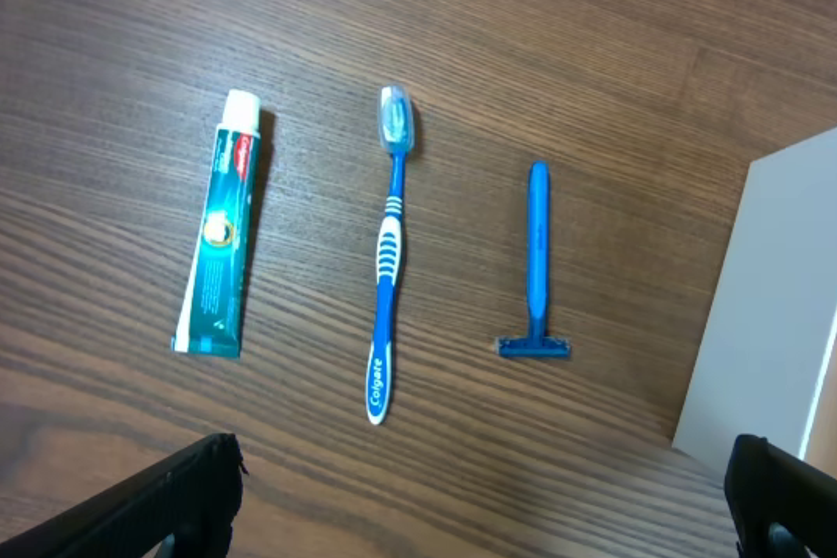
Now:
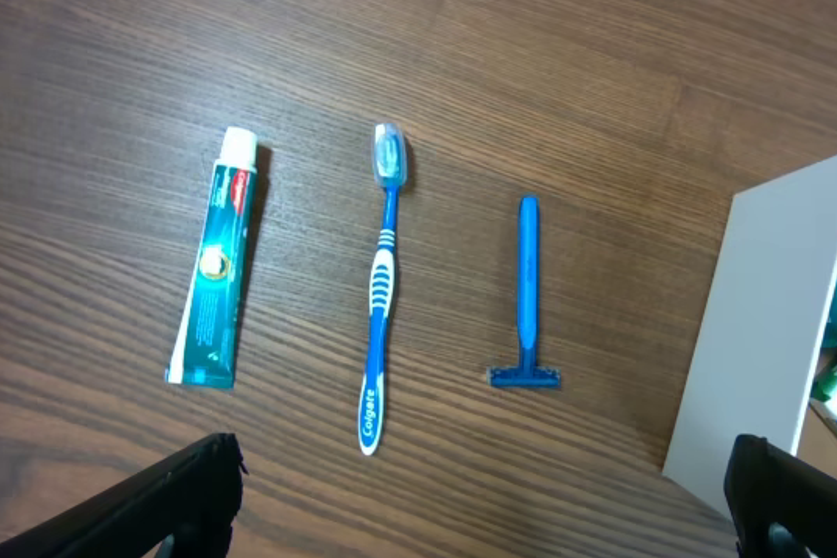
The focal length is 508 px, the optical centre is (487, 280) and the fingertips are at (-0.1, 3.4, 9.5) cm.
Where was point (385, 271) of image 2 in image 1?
[392, 240]
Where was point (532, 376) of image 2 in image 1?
[541, 346]
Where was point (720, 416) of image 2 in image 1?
[729, 397]
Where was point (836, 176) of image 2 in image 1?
out of view
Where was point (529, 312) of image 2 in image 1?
[539, 282]
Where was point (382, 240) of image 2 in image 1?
[389, 208]
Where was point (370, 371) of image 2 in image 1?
[377, 341]
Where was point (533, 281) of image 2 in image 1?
[543, 251]
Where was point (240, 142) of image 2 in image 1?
[243, 106]
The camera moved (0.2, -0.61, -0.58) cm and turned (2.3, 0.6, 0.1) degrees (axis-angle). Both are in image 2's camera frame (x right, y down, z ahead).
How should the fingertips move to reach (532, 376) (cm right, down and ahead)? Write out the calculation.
In image 1: (541, 346)
Lens distortion: small
Corrected for the turn = (541, 346) rotated by (-2.3, -0.6, -0.1) degrees = (536, 367)
Disparity in y = 367 - 376 = -9 px, too small to triangulate
Depth by eye ≈ 29.9 cm
Right of the camera = (x - centre x) × depth / focal length = (532 - 487) × 29.9 / 508 = 2.6 cm
Down from the camera = (y - centre y) × depth / focal length = (376 - 280) × 29.9 / 508 = 5.7 cm
From the fingertips = (right, down, depth) - fingertips = (2.6, 5.7, 29.9) - (-0.1, 3.4, 9.5) = (2.7, 2.3, 20.4) cm
Between the fingers? no
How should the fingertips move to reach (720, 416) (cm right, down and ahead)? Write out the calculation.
In image 1: (729, 397)
Lens distortion: small
Corrected for the turn = (729, 397) rotated by (-2.3, -0.6, -0.1) degrees = (725, 418)
Disparity in x = 725 - 720 = 5 px, too small to triangulate
Depth by eye ≈ 26.7 cm
Right of the camera ≈ 12.4 cm
Down from the camera ≈ 7.2 cm
From the fingertips = (right, down, depth) - fingertips = (12.4, 7.2, 26.7) - (-0.1, 3.4, 9.5) = (12.5, 3.8, 17.2) cm
Between the fingers? no
